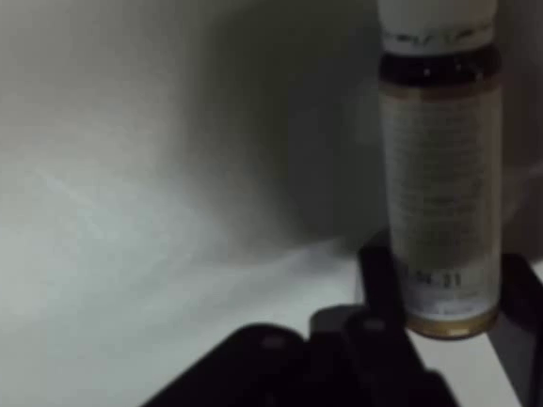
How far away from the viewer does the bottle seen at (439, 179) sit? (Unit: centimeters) It's roughly 13.3 cm from the lens.
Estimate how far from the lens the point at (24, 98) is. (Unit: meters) Somewhere near 0.148 m.
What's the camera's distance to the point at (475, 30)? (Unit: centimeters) Close to 12.5 cm.
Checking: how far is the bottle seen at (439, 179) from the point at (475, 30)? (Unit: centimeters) Best guess: 2.9 cm.
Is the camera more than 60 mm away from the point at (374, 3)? yep
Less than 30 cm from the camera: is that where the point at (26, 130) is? yep
